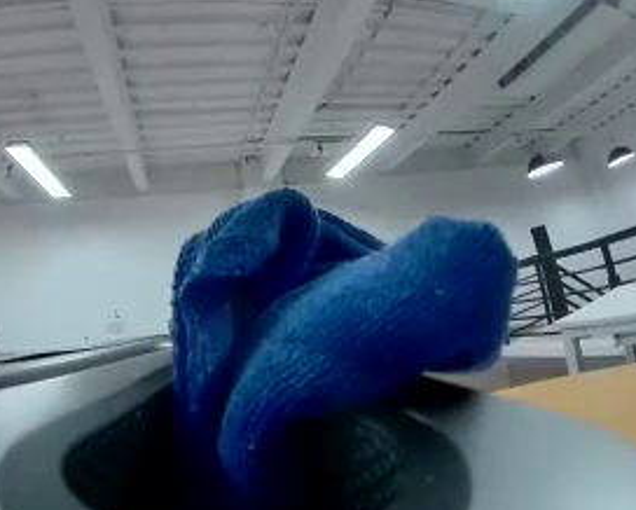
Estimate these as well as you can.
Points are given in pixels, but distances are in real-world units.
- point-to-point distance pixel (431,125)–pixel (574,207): 11ft
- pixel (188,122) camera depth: 11ft
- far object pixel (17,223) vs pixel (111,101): pixel (17,223)
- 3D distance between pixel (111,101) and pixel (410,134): 11ft
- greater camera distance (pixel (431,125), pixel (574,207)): pixel (574,207)
